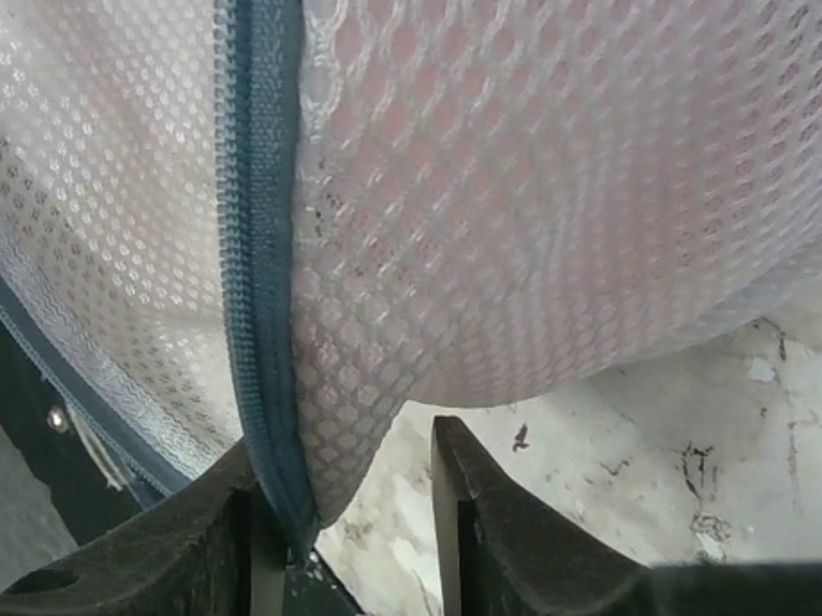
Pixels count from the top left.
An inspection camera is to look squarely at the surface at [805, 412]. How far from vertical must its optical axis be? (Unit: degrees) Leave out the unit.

0

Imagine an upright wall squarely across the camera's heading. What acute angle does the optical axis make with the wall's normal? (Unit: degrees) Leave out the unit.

53

